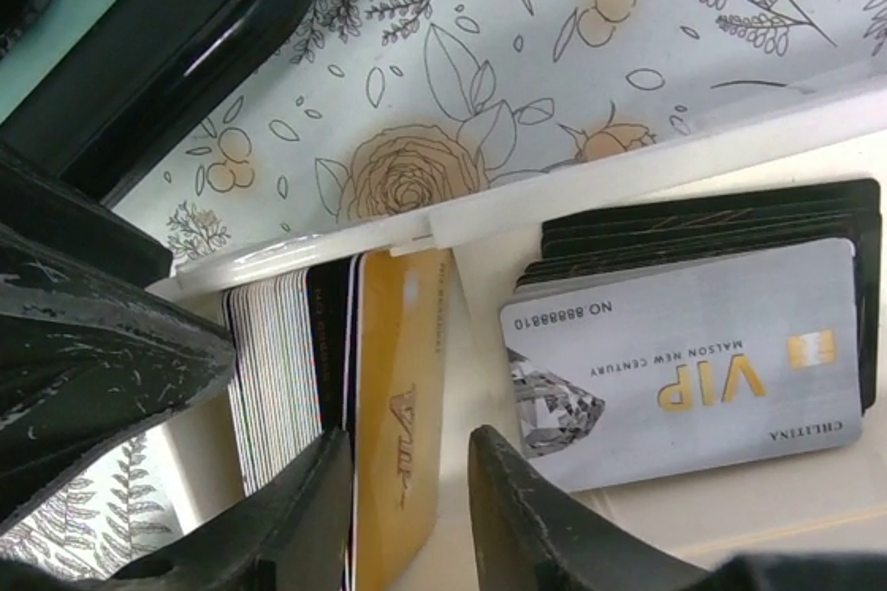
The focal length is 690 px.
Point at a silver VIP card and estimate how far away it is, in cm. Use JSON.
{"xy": [683, 363], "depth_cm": 17.5}
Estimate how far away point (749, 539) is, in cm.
15.3
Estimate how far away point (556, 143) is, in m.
0.18
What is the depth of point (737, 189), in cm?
17.7
